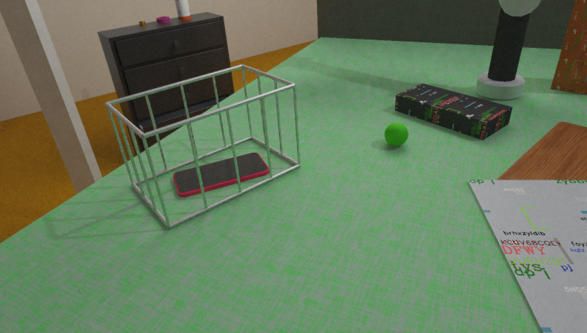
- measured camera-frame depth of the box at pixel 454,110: 71.3 cm
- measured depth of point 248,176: 62.0 cm
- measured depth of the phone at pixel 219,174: 62.8 cm
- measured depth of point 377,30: 128.0 cm
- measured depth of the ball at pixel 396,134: 66.2 cm
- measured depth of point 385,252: 47.0 cm
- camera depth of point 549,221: 49.3 cm
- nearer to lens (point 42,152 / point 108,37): point 108,37
